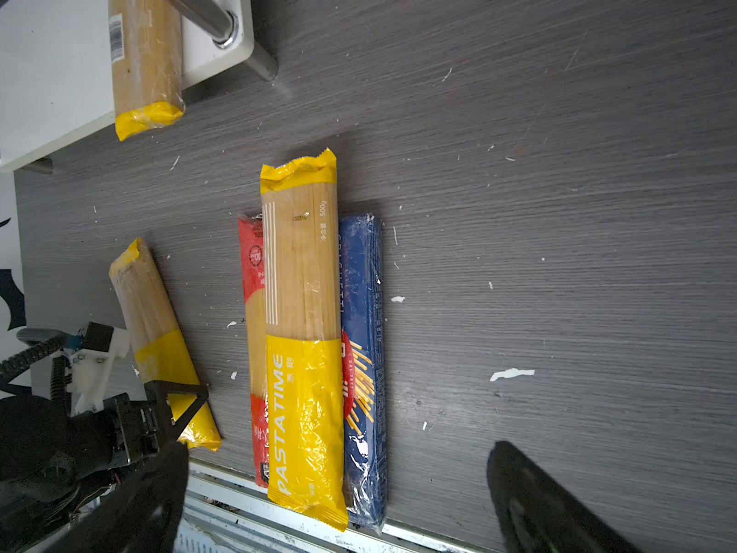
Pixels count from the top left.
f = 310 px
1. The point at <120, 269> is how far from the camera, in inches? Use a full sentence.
The distance from the camera to the point at <120, 269> is 16.1 in.
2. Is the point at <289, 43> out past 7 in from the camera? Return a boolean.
True
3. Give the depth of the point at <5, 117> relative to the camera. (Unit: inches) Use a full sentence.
Looking through the camera, the point at <5, 117> is about 16.8 in away.
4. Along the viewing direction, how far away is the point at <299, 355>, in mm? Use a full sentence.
From where the picture was taken, the point at <299, 355> is about 278 mm away.
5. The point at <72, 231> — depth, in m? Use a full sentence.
In camera coordinates, the point at <72, 231> has a depth of 0.501 m.
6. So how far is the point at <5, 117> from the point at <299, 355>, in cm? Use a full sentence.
The segment joining the point at <5, 117> and the point at <299, 355> has a length of 58.2 cm.
